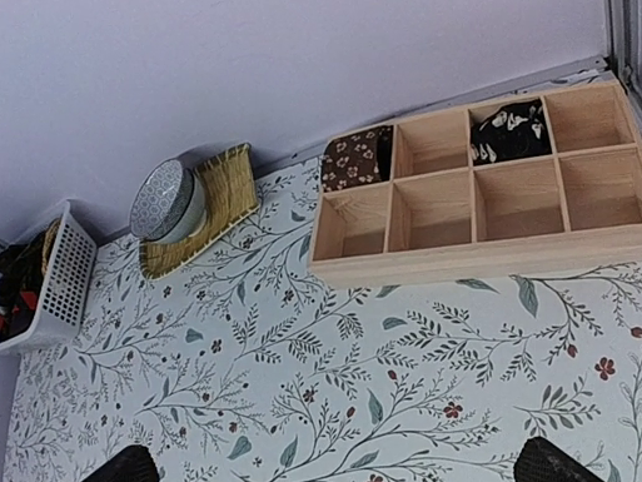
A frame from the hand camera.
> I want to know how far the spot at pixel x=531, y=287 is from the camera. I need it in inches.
Looks like 13 in.
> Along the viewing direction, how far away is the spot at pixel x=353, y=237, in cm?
The spot at pixel x=353, y=237 sits about 44 cm away.
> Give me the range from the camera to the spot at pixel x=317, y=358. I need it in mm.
It's 401 mm away.
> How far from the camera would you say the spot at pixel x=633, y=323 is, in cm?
27 cm or so.
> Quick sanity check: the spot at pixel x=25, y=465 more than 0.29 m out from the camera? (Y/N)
Y
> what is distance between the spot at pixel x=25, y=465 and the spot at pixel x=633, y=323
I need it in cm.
roughly 92 cm
